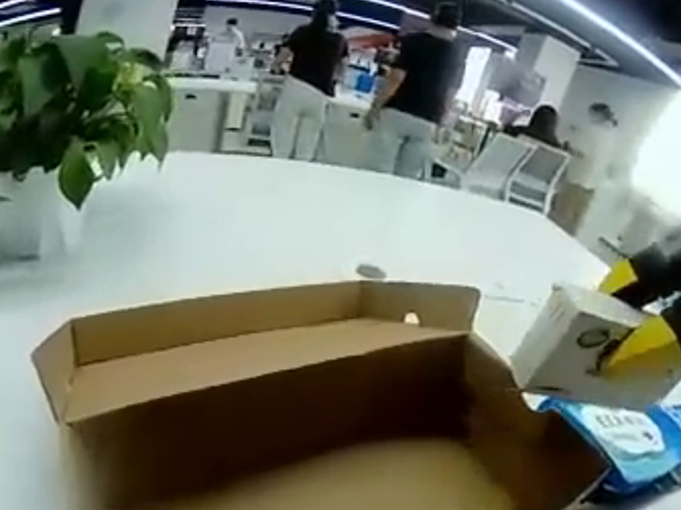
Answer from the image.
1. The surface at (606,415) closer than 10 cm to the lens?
No.
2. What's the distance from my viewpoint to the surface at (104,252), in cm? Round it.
~51 cm.
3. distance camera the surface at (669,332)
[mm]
~170 mm.
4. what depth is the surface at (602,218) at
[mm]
~3334 mm.
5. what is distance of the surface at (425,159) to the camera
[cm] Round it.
~239 cm.
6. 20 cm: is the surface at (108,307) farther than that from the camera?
Yes.
